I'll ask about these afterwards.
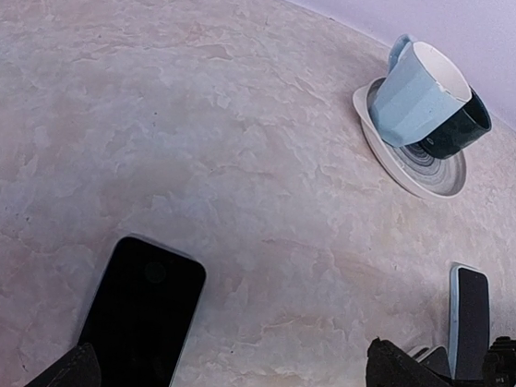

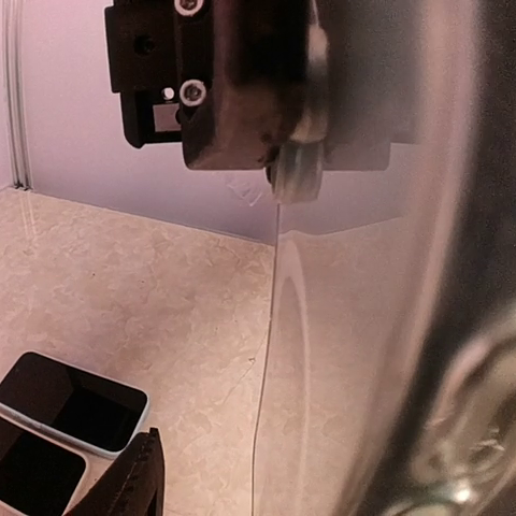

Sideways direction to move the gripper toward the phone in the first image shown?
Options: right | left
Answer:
left
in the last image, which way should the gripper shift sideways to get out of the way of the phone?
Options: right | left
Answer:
right
